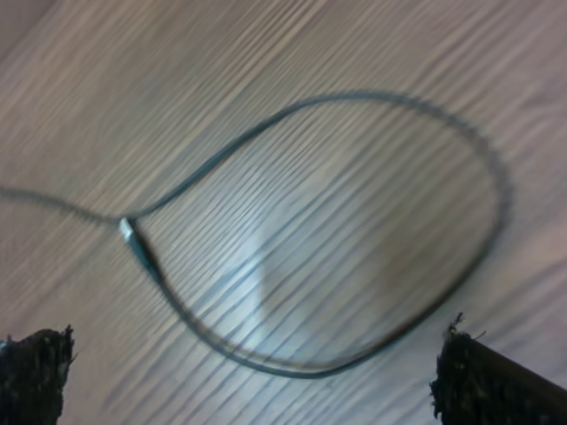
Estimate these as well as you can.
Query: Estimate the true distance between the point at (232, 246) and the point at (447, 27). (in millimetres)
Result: 201 millimeters
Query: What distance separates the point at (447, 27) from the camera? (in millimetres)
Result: 254 millimeters
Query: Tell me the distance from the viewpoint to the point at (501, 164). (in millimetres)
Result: 244 millimeters
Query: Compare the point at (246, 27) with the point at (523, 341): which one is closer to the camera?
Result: the point at (523, 341)
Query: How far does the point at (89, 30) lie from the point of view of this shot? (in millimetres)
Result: 288 millimeters
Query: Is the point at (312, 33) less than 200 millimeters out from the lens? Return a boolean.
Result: false
